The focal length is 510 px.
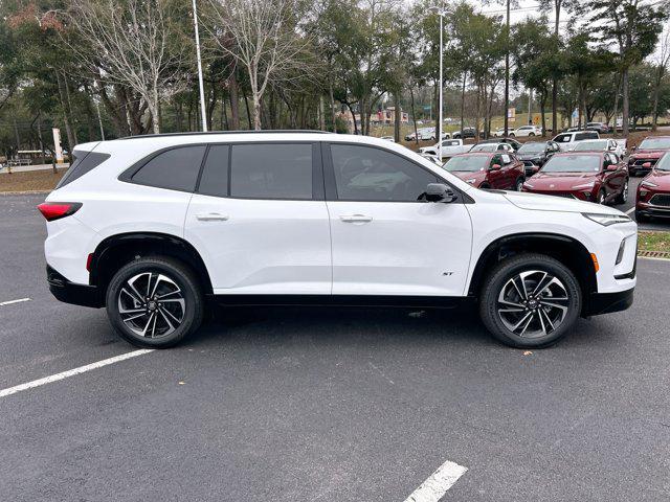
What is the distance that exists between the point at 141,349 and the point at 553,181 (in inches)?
377

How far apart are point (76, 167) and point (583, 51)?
39808 mm

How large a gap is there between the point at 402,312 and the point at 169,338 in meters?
2.40

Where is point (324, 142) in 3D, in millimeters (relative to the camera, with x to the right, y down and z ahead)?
(-95, -936, 4441)

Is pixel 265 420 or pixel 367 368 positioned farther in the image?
pixel 367 368

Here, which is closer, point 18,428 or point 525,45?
point 18,428

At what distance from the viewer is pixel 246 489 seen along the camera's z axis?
8.79 feet

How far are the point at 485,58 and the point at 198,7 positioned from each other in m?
23.8

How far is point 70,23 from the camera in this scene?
79.0 feet

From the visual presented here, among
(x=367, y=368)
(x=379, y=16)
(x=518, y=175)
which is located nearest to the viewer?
(x=367, y=368)

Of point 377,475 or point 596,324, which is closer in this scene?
point 377,475

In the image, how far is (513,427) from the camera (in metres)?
3.22

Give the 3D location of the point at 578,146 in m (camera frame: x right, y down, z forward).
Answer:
(9.25, -3.96, 19.55)

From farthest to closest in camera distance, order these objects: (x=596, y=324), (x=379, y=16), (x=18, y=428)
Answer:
(x=379, y=16) > (x=596, y=324) > (x=18, y=428)

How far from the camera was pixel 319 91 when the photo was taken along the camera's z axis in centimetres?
3669

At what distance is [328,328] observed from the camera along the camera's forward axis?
16.5ft

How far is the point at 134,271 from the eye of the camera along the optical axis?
14.5 feet

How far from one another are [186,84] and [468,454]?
2580 cm

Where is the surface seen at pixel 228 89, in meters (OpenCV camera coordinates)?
(-7.51, -11.43, 36.34)

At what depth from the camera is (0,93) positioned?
3941cm

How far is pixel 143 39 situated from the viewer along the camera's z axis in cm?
2225

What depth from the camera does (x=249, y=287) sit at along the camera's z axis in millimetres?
4410

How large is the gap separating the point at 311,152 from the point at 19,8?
98.5ft
